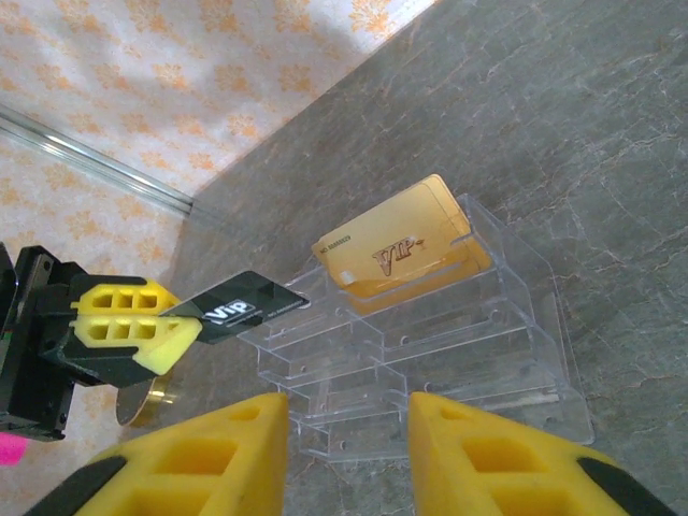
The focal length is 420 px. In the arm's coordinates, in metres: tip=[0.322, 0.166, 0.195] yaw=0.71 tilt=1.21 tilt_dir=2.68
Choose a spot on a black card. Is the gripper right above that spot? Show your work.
Black card: pixel (247, 300)
Where the gripper would land: (624, 474)
Gap right in the picture: about -0.124 m
Gap up in the picture: about 0.088 m
Picture right, in the arm's axes = (cos(yaw), sin(yaw)) = (cos(0.71), sin(0.71)) = (0.758, 0.652)
Picture up, in the arm's axes = (-sin(yaw), cos(yaw)) = (-0.652, 0.758)
Move = gap right * picture right + gap up * picture up = -0.124 * (0.758, 0.652) + 0.088 * (-0.652, 0.758) = (-0.151, -0.014) m
Goal = tip + move = (0.322, 0.166) + (-0.151, -0.014) = (0.171, 0.152) m
Length of the move = sqrt((-0.151)^2 + (-0.014)^2) = 0.152 m
Lined up (within 0.02 m)? 0.152 >= 0.02, so no
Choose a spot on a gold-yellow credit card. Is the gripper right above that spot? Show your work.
Gold-yellow credit card: pixel (395, 244)
Where the gripper would land: (624, 474)
Gap right in the picture: about -0.047 m
Gap up in the picture: about 0.108 m
Picture right, in the arm's axes = (cos(yaw), sin(yaw)) = (cos(0.71), sin(0.71)) = (0.758, 0.652)
Picture up, in the arm's axes = (-sin(yaw), cos(yaw)) = (-0.652, 0.758)
Move = gap right * picture right + gap up * picture up = -0.047 * (0.758, 0.652) + 0.108 * (-0.652, 0.758) = (-0.106, 0.051) m
Goal = tip + move = (0.322, 0.166) + (-0.106, 0.051) = (0.216, 0.217) m
Length of the move = sqrt((-0.106)^2 + 0.051^2) = 0.118 m
Lined up (within 0.02 m)? 0.118 >= 0.02, so no
